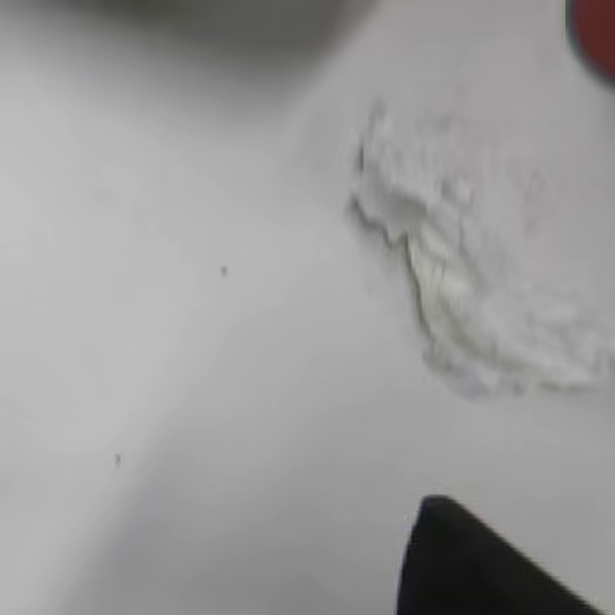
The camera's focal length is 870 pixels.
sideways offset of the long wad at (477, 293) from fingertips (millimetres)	right: 89
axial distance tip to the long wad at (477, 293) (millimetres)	146
